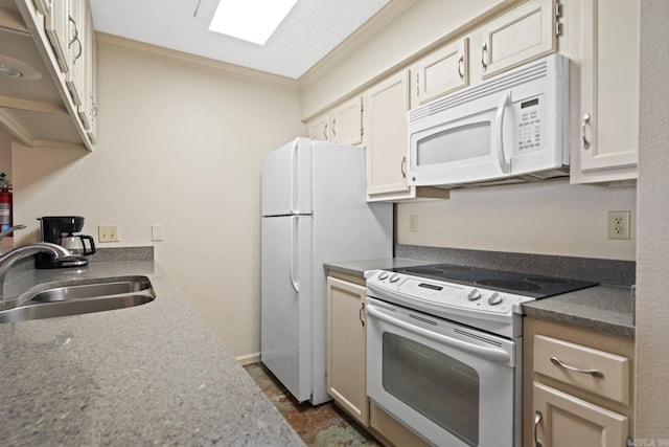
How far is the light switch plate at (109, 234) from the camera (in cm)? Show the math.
Edge pixels: (97, 234), (118, 234)
Actual size ≈ 14.3 cm
Size in pixels = 118 − 97 = 21 px
Focal length ≈ 350 px
Distance from the camera = focal length × actual size / size in pixels = 350 × 14.3 / 21 = 238.3 cm
